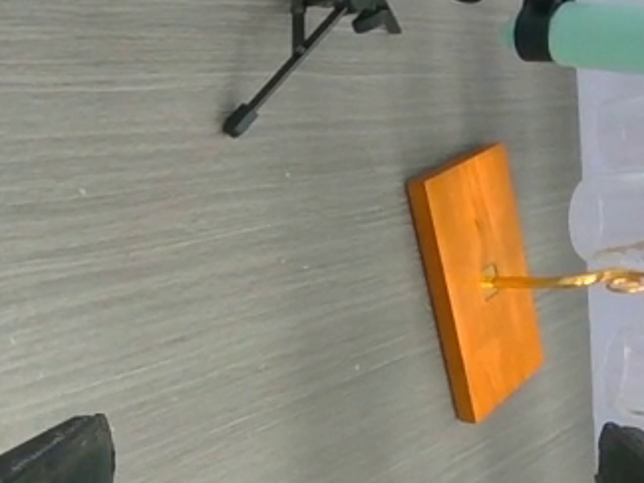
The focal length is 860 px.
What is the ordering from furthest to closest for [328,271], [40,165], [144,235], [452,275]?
[452,275]
[328,271]
[144,235]
[40,165]

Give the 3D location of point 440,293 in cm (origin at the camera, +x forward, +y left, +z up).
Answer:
(68.9, -9.6, -4.2)

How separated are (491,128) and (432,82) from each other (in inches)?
3.58

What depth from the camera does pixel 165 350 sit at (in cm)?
51.1

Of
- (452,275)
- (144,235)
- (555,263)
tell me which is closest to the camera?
(144,235)

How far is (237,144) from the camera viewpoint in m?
0.554

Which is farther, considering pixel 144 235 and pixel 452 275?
pixel 452 275

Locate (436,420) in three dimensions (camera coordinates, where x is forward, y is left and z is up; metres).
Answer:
(0.703, -0.096, -0.150)

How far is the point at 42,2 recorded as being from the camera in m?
0.463

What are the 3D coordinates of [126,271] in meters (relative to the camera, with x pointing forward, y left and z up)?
(0.493, 0.110, -0.018)

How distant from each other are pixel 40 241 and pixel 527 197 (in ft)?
1.620

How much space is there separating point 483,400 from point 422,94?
10.22 inches

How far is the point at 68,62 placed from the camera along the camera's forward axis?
471mm

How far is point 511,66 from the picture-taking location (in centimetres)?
79.3

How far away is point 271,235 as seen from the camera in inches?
22.62

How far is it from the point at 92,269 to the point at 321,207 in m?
0.185

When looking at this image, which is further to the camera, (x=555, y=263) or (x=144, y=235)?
(x=555, y=263)

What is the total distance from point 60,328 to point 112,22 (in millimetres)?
171

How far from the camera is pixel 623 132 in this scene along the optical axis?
0.909 meters

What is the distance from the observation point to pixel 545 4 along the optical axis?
0.446 m

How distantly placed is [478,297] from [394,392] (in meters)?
0.114

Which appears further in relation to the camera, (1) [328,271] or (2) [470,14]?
(2) [470,14]

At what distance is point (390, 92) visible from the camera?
66.6cm
